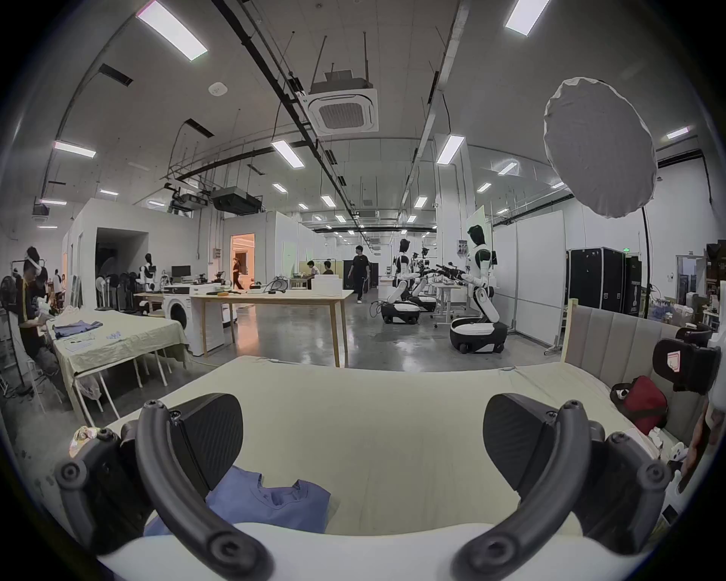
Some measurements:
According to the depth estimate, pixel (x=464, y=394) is 78.4 cm from the camera.
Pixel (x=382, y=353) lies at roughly 256.4 cm from the camera.
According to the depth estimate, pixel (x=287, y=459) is 45.5 cm from the camera.
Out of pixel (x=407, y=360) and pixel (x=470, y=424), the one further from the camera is pixel (x=407, y=360).
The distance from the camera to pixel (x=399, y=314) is 385.5 cm.
